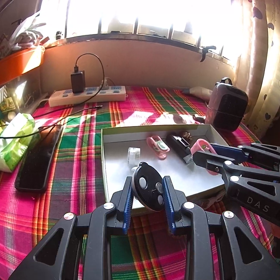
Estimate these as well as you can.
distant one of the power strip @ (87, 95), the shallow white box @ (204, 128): power strip
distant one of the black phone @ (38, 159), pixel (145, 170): black phone @ (38, 159)
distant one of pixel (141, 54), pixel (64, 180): pixel (141, 54)
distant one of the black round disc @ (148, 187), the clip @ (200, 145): clip
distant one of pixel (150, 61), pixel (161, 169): pixel (150, 61)
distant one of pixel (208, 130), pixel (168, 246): pixel (208, 130)
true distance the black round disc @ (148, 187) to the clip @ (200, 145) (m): 0.09
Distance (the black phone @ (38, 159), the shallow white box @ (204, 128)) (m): 0.35
